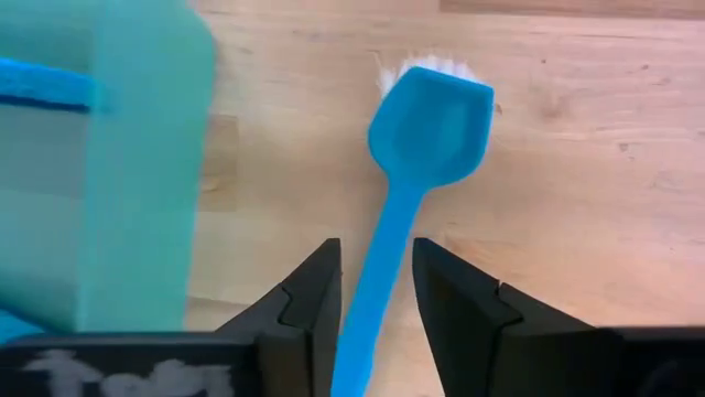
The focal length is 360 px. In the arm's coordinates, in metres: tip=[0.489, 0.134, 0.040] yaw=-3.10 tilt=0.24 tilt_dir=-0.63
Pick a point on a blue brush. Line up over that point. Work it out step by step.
Blue brush: at (38, 86)
Spot straight below the gripper: (394, 223)
Offset right in the image ≈ -0.123 m
Offset up in the image ≈ 0.051 m
Image right, in the arm's axes = (cos(yaw), sin(yaw)) = (cos(-3.10), sin(-3.10)) = (-0.999, -0.042)
Image up, in the arm's axes = (-sin(yaw), cos(yaw)) = (0.042, -0.999)
Move = offset right * image right + offset up * image up = -0.123 * (-0.999, -0.042) + 0.051 * (0.042, -0.999) = (0.125, -0.046) m
Target = tip + move = (0.489, 0.134) + (0.125, -0.046) = (0.614, 0.088) m
Length of the move = sqrt(0.125^2 + (-0.046)^2) = 0.133 m
Lined up before the move (within 0.02 m)? 0.133 >= 0.02, so no
